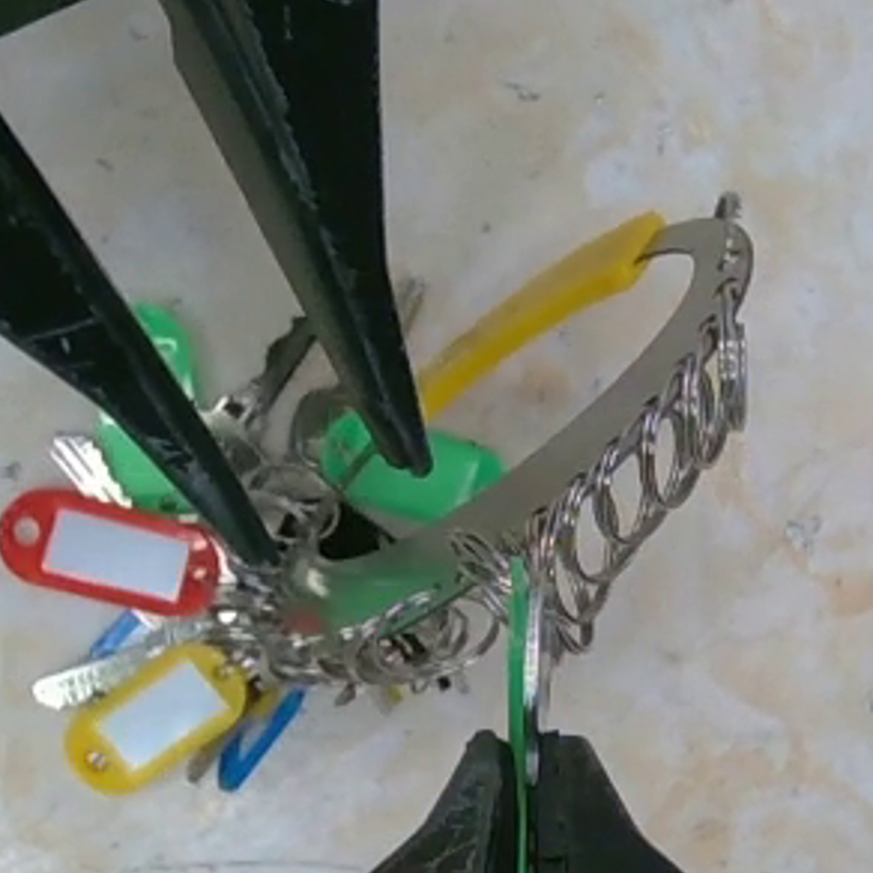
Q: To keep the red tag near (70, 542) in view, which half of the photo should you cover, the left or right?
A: right
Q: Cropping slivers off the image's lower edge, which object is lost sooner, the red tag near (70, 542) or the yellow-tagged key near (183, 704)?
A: the yellow-tagged key
